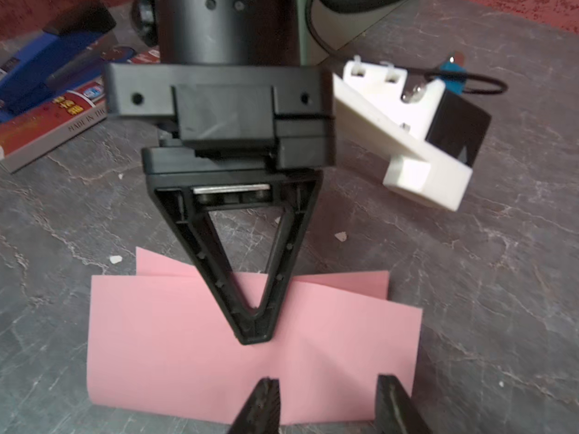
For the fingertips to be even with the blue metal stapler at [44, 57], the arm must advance 26.7 cm.
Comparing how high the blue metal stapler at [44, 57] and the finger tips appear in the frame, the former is higher.
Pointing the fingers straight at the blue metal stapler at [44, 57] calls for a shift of 27.3 cm left and 8.4 cm up.
